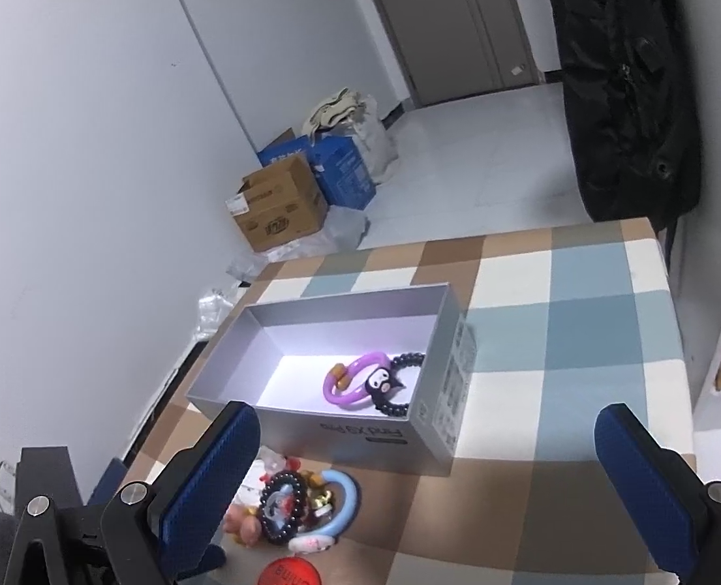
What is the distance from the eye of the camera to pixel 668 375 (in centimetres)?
17.7

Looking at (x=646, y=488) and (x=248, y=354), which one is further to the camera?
(x=248, y=354)

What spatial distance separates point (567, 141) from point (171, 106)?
144.2cm

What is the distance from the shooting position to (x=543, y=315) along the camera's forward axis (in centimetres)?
26.1

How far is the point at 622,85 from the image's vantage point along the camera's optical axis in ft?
1.03

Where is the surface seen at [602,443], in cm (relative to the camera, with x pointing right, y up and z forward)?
(6.4, -4.2, 8.9)

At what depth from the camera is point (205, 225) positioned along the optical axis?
1.25 m

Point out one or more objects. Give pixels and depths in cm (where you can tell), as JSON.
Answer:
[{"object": "black bag", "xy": [621, 64], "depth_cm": 29.6}, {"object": "box", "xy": [347, 315], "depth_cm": 29.0}, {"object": "checked cloth table", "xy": [582, 306], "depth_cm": 24.9}, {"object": "black bead bracelet", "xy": [402, 407]}, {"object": "purple bracelet", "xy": [353, 371]}]

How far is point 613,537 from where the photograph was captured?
0.13 metres

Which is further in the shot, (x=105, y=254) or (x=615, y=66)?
(x=105, y=254)

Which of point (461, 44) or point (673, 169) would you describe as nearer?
point (673, 169)

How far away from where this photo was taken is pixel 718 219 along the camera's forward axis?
306mm

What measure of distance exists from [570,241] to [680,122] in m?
0.22

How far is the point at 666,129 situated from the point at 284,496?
49.0 cm

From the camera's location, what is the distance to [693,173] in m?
0.34

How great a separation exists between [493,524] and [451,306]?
0.410ft

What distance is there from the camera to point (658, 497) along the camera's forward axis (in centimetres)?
5.7

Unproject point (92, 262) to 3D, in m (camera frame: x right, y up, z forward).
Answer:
(-0.736, 0.077, 0.918)
